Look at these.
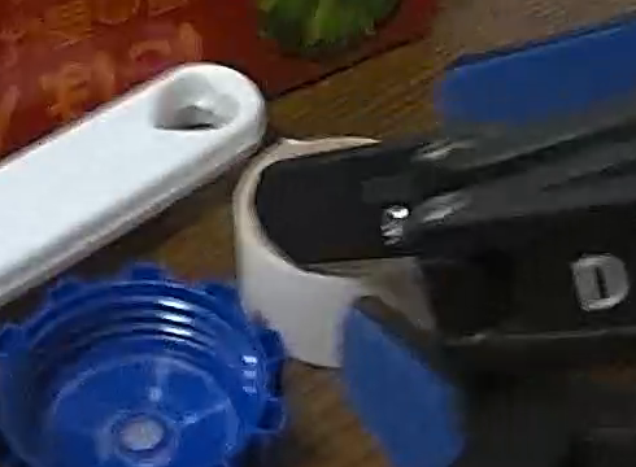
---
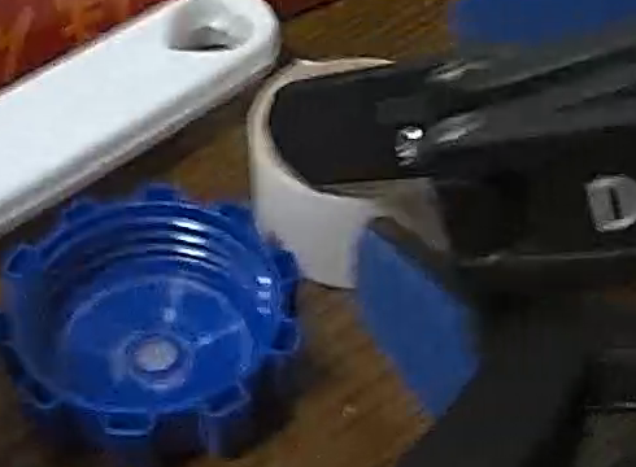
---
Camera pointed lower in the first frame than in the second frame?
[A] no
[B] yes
A
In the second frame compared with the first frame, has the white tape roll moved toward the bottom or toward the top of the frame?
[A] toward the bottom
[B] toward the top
B
